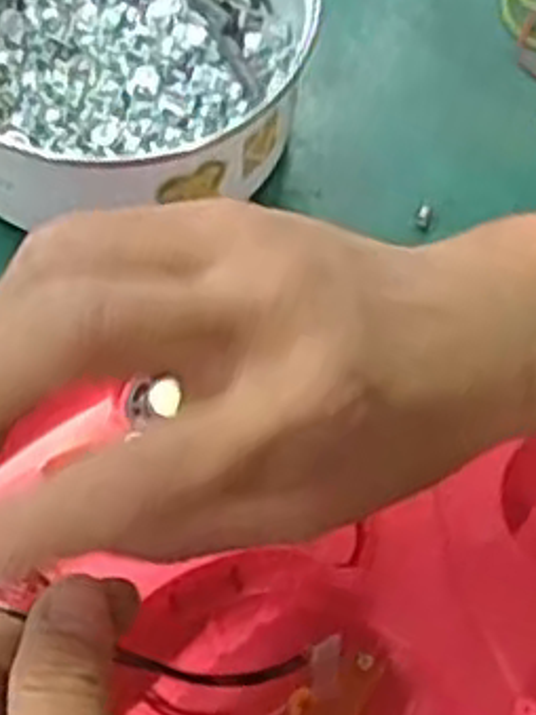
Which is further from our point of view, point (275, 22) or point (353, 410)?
point (275, 22)

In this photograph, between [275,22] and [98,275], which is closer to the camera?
[98,275]

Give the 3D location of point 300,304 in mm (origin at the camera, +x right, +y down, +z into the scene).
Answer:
(7, -11, 258)

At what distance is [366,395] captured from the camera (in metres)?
0.254

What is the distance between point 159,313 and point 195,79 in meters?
0.243

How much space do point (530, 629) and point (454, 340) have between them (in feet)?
0.338

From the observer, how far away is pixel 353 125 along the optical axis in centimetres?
48.0

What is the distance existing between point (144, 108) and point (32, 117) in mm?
41

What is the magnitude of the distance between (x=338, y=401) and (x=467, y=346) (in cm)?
4.7

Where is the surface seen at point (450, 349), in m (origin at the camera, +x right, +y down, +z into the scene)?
(0.042, -0.001, 0.280)

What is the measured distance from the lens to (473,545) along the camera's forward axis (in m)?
0.352

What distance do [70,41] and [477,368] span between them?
0.261m

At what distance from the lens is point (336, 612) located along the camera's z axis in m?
0.338

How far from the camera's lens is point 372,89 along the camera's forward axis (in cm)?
49.0

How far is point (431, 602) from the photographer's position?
0.341m

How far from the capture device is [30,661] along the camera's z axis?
9.58 inches

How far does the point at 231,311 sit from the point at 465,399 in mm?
63

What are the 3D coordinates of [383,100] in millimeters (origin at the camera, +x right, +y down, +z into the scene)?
(44, -98, 488)

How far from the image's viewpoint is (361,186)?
468 millimetres

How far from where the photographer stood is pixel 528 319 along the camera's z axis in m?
0.295
